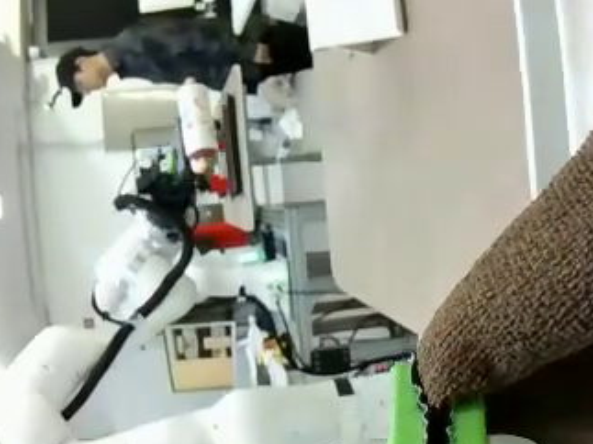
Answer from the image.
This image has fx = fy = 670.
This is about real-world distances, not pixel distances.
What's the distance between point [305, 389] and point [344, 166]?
About 34.8 cm.
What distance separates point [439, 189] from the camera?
About 66.9 cm.
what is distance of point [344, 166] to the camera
About 104.1 cm.
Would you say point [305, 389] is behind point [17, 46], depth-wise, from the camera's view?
No.
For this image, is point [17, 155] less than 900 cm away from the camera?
Yes.
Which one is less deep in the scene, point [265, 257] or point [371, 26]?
Point [371, 26].
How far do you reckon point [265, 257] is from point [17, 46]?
About 388.8 cm.
